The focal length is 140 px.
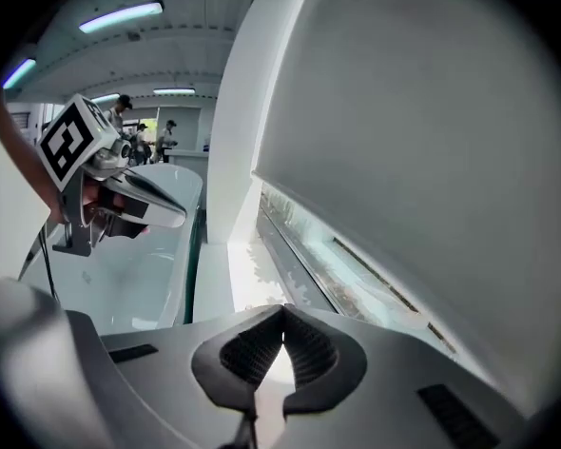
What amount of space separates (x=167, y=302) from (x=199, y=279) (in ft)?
0.633

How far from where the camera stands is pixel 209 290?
38.1 centimetres

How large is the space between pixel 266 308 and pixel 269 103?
0.580 m

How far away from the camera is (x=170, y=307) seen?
0.703 feet

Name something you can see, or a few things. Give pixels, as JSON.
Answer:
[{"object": "tub", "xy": [156, 264]}]

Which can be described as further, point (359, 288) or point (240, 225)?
point (240, 225)

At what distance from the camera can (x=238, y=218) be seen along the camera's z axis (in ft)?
1.950

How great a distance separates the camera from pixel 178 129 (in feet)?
13.004

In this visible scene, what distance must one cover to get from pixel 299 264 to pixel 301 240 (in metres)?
0.198

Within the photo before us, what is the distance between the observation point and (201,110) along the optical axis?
3893mm

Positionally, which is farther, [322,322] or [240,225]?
[240,225]

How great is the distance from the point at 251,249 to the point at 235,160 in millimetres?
371

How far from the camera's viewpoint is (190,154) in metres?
1.203

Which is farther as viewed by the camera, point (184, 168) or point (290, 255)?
point (184, 168)

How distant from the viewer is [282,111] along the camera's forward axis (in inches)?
12.46

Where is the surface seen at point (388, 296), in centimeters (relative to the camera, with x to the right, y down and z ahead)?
(41.5, 27.1, 43.6)

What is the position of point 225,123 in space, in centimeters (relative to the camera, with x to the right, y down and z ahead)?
(-18.5, -34.5, 42.0)

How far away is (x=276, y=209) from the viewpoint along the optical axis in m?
1.020
